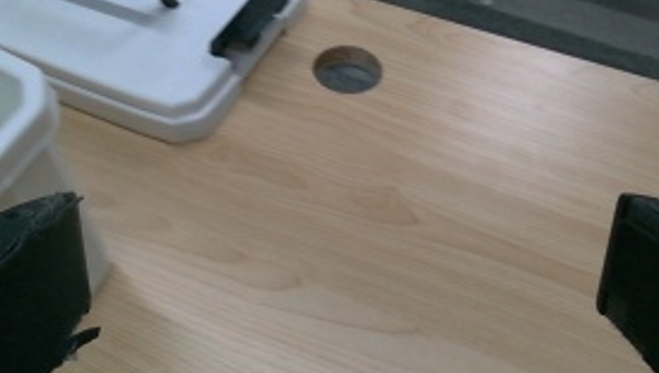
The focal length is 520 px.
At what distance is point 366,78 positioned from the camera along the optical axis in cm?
36.6

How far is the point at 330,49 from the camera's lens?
1.247 ft

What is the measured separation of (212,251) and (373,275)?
0.286 ft

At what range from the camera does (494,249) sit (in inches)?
11.58

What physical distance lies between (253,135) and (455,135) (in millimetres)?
129

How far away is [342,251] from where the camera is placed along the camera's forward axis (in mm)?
286

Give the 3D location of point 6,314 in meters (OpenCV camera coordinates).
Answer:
(-0.042, 0.016, 0.065)

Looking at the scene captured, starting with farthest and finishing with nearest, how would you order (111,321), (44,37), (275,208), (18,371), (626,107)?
(626,107) > (44,37) > (275,208) > (111,321) > (18,371)

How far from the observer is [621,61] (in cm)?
135.9

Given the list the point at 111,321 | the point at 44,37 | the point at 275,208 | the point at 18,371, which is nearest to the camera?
the point at 18,371

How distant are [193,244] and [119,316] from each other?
0.172 feet

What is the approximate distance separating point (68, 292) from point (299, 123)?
0.262 meters

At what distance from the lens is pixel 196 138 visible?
0.322m

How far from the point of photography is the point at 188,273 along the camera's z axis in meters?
0.273

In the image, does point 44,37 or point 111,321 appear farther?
point 44,37

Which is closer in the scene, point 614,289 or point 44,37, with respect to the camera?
point 614,289

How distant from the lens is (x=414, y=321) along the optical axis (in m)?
0.267

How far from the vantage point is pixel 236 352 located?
251 mm

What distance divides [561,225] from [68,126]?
0.305 meters

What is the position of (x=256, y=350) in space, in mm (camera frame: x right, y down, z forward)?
(-36, 79, 252)

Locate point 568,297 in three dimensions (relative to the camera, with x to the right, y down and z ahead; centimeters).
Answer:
(12.5, 5.8, 28.1)

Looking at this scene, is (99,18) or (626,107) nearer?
(99,18)

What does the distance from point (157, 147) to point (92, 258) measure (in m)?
0.092
